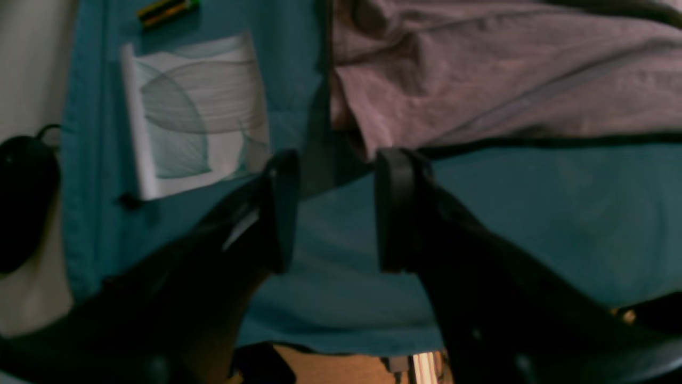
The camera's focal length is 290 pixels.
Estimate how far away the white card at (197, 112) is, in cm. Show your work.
Actual span ≈ 12.2 cm
Opposite edges: (187, 46), (208, 185)
Span in pixels = √((208 − 187)² + (185 − 46)²) = 141 px
Depth = focal length × actual span ÷ span in pixels = 290 × 12.2 ÷ 141 = 25.1 cm
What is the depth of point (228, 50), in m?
0.246
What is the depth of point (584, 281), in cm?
22.2
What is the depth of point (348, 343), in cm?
21.5
